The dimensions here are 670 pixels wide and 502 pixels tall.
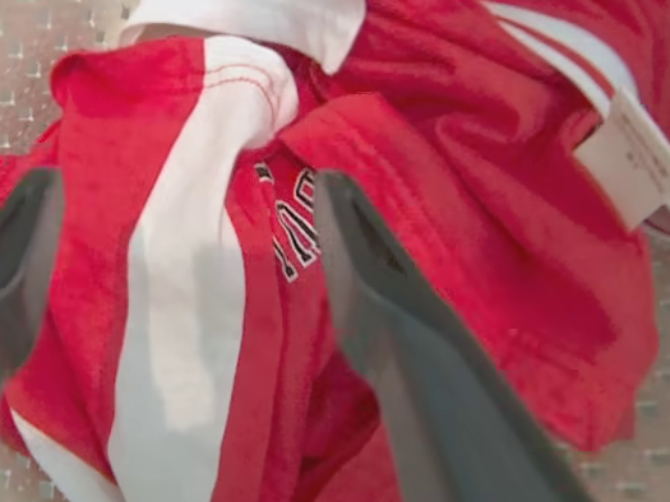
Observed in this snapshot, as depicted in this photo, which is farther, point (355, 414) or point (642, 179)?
point (355, 414)

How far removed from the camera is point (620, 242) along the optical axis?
182mm

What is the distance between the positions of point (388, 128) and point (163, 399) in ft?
0.339

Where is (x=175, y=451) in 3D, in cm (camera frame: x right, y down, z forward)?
(-4.7, 6.0, 19.0)

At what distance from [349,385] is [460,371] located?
13.4 centimetres

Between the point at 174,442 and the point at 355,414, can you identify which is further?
the point at 355,414

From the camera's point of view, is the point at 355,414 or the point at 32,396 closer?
the point at 32,396

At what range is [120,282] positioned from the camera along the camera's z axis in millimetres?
176

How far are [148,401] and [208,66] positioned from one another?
10.2 cm

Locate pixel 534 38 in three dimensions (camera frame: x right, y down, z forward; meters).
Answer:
(0.056, -0.061, 0.191)

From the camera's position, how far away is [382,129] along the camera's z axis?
187mm

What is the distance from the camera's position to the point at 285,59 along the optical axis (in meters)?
0.200

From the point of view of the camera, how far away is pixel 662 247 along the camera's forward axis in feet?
0.881

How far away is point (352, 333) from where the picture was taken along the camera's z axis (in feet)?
0.306

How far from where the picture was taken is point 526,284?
0.184 metres

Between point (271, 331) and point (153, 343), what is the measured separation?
34 millimetres

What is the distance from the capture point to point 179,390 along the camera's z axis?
187 mm

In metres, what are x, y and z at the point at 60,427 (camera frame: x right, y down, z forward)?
(-0.083, 0.055, 0.186)

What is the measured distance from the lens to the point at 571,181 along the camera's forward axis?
0.189 metres

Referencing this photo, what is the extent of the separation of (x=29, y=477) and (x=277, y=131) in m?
0.136

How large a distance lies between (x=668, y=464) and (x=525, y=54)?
4.85 inches
